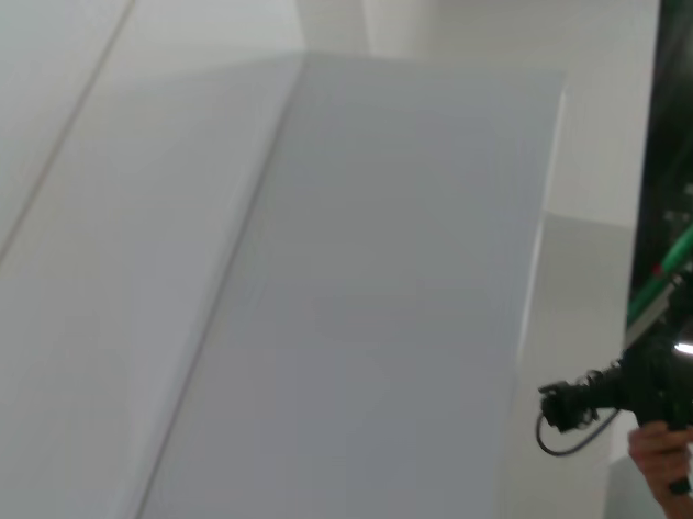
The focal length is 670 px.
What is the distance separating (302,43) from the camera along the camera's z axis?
0.967 metres

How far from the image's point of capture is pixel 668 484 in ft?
2.781

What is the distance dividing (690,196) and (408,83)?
13.429 ft

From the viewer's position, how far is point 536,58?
84.88 inches

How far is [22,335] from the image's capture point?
51.1 centimetres

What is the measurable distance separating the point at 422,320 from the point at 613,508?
2.034 m

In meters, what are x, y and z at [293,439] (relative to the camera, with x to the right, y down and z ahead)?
(-0.059, 0.203, 0.753)

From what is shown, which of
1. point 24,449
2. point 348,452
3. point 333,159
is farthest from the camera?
point 333,159

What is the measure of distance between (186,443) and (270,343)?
0.147m

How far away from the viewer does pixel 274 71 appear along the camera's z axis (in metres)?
0.891

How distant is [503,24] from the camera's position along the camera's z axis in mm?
2211

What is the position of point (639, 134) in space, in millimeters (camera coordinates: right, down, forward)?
(855, -366, 1986)

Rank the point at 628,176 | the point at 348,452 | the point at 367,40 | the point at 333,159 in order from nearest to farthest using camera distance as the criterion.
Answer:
the point at 348,452
the point at 333,159
the point at 367,40
the point at 628,176

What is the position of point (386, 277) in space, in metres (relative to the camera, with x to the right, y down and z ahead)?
(0.048, 0.022, 0.816)

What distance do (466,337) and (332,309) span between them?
0.161 metres

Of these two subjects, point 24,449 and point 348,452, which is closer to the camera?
point 24,449

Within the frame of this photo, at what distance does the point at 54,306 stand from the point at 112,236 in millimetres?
88

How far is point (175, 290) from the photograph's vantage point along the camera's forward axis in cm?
73.6

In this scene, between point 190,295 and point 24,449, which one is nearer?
point 24,449

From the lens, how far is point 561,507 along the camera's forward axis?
1549mm

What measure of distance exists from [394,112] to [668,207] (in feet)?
13.233

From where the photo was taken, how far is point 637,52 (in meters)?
2.128

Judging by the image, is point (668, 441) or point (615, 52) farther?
point (615, 52)
